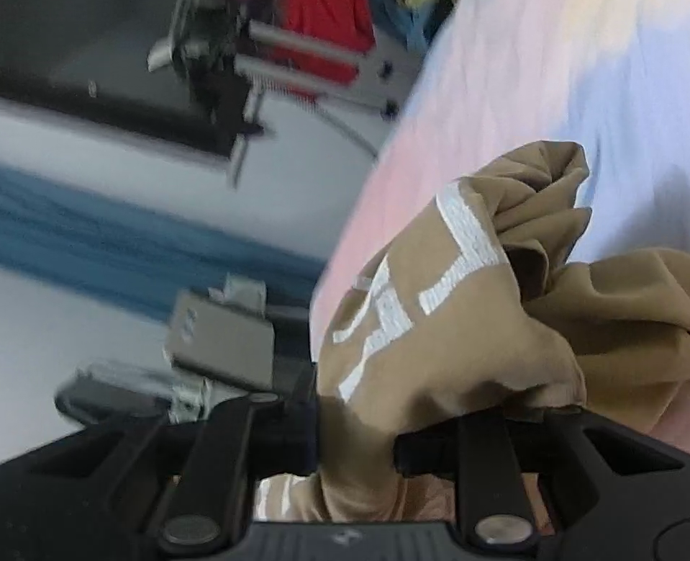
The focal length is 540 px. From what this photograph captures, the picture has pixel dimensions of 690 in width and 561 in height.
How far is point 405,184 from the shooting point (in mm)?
683

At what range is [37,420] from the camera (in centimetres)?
165.2

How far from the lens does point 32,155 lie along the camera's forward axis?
1897 millimetres

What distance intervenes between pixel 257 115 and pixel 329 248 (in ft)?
2.115

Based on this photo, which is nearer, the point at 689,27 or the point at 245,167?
the point at 689,27

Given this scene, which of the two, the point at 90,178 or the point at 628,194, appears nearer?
the point at 628,194

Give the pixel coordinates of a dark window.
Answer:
(67,19)

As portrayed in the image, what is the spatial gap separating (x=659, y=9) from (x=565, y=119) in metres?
0.120

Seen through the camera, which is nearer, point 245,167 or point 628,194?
point 628,194

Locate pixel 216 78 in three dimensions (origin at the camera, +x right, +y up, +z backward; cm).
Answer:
(-48.4, 74.8, -185.9)

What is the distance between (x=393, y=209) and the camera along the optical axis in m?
0.705

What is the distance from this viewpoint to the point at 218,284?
7.161 ft

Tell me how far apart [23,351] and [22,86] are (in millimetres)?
1080

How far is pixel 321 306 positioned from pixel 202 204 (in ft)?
4.509

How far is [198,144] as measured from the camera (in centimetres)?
200.8

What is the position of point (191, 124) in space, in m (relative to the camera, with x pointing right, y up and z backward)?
(-0.612, 0.610, -1.997)

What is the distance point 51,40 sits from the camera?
5.658 ft

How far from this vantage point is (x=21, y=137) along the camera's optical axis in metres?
1.845
